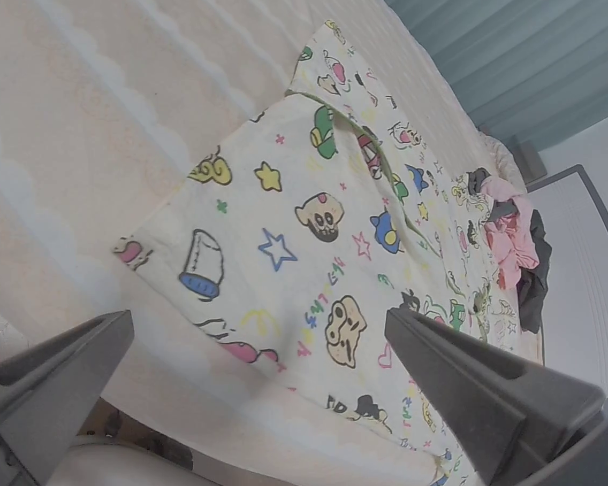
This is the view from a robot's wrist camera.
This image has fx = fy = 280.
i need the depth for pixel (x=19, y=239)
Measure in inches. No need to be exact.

3in

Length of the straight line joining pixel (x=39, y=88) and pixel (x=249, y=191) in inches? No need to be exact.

5in

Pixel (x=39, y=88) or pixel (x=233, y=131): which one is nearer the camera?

pixel (x=39, y=88)

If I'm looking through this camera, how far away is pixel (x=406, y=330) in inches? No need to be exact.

4in

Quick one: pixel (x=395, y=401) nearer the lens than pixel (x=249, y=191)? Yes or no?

no

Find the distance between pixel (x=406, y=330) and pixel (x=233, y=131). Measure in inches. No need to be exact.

6in

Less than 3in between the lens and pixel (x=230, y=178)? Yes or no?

no

